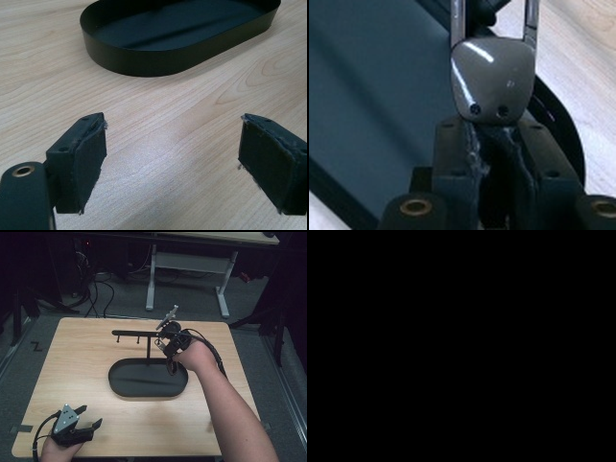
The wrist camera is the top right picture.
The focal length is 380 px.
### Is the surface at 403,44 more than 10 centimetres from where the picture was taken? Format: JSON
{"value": true}

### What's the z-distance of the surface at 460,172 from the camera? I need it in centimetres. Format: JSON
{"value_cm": 7.8}

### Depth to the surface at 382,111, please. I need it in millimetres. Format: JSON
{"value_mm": 268}

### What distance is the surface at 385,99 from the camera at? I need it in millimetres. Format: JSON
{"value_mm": 269}

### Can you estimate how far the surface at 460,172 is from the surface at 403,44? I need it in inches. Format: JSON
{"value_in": 8.2}

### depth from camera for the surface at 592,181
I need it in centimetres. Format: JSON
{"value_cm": 28.6}

